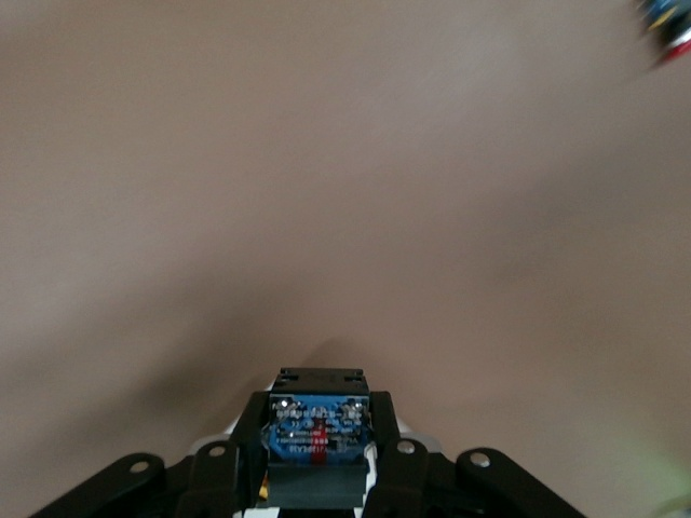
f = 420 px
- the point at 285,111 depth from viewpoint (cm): 44.1
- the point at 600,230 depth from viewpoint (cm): 48.4
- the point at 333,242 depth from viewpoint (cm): 46.8
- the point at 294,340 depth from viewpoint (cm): 48.5
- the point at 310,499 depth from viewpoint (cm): 13.5
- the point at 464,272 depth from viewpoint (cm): 48.3
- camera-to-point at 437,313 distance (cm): 49.0
